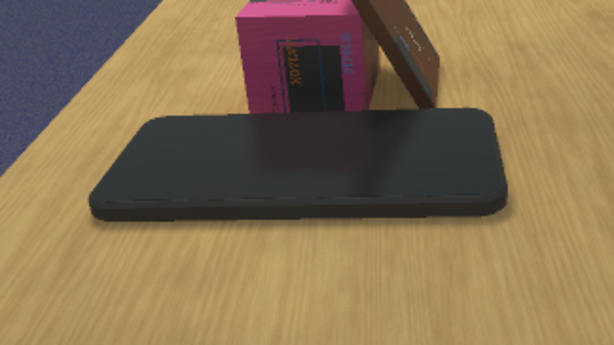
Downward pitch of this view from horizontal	30°
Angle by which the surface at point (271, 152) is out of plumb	90°
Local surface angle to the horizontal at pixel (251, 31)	90°
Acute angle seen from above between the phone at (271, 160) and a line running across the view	8°
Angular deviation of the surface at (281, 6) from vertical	90°
